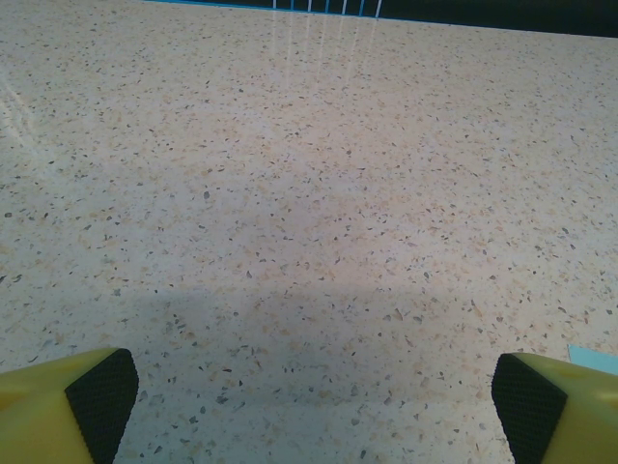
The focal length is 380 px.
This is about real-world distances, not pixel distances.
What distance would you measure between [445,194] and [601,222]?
0.098 m

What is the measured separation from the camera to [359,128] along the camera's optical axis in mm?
265

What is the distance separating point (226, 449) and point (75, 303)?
0.307 ft

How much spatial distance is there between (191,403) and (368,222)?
0.413ft

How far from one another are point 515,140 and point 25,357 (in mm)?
317

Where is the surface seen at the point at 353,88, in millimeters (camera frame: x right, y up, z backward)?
(36, 113, -297)

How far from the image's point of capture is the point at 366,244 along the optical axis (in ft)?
0.665

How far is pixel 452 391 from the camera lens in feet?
0.521

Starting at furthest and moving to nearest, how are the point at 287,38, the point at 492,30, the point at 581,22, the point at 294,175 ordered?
the point at 581,22 → the point at 492,30 → the point at 287,38 → the point at 294,175

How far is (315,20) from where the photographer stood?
0.366 meters

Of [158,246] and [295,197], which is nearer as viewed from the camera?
[158,246]

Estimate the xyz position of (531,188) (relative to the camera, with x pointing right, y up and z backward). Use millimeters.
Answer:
(145, 28, -244)

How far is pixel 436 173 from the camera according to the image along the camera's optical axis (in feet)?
0.799

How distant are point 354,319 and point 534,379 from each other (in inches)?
4.05

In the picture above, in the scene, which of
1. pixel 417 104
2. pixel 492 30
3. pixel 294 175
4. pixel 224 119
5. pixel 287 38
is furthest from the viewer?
pixel 492 30

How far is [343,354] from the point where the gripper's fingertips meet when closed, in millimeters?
75

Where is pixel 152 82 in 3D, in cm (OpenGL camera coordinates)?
(-11.6, 11.0, -27.7)

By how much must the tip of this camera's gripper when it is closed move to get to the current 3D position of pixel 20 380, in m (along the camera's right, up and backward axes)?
(-0.058, 0.005, 0.020)

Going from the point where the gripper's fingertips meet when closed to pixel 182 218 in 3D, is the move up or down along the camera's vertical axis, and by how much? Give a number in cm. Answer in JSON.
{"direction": "up", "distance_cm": 4.1}

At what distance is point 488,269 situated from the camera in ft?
0.657

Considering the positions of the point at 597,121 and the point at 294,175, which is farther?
the point at 597,121

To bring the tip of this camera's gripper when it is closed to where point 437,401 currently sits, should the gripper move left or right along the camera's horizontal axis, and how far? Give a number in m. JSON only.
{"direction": "right", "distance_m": 0.053}

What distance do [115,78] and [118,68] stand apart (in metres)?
0.014

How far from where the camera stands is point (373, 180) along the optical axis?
23.4 centimetres

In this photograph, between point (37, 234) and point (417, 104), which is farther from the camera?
point (417, 104)

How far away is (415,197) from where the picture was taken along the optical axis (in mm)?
228

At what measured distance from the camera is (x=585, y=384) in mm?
71
